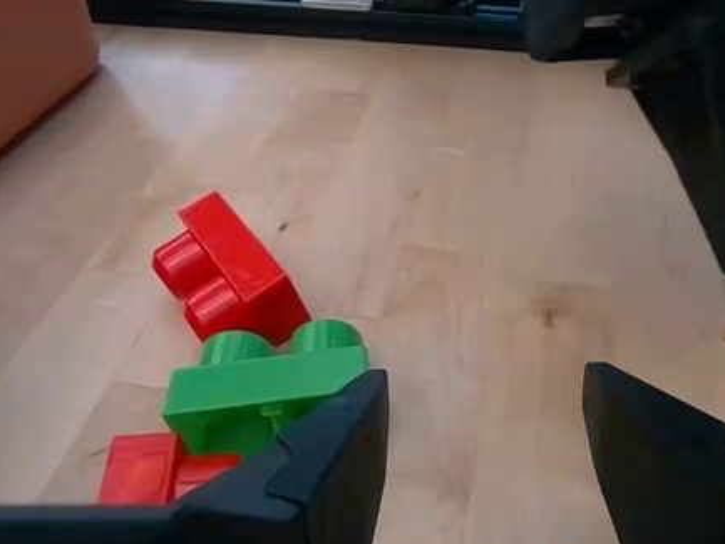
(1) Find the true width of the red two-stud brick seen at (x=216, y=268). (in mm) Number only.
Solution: 37
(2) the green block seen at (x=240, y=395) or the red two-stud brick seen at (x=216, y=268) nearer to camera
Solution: green block
